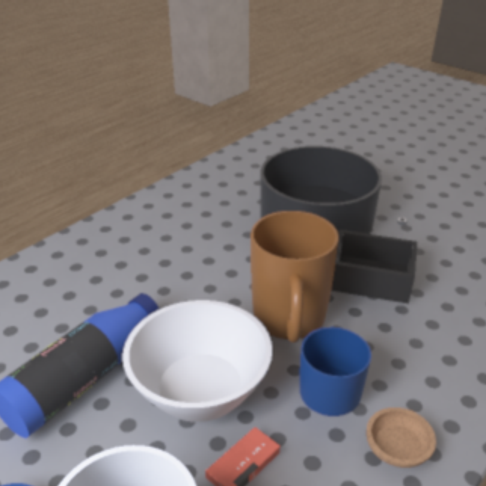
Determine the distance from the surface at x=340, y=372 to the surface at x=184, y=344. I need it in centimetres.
~13.9 cm
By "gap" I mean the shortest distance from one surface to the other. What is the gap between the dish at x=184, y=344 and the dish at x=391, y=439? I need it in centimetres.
~8.8 cm
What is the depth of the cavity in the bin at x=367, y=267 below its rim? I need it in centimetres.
~3.0 cm
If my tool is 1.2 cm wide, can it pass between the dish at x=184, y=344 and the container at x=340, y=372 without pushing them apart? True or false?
true
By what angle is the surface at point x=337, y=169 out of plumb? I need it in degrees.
~1 degree
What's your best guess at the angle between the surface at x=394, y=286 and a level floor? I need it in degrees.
~90 degrees
